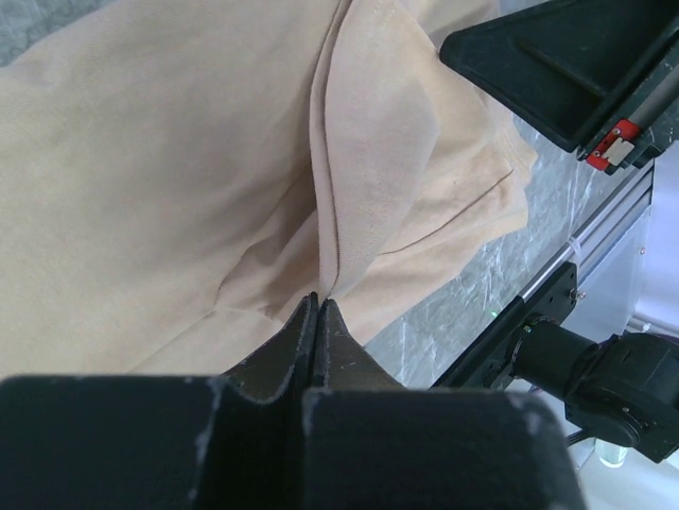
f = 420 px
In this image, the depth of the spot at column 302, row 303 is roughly 13.7 cm.
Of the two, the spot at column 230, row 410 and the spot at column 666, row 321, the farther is the spot at column 666, row 321.
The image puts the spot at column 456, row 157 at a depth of 25.2 cm.
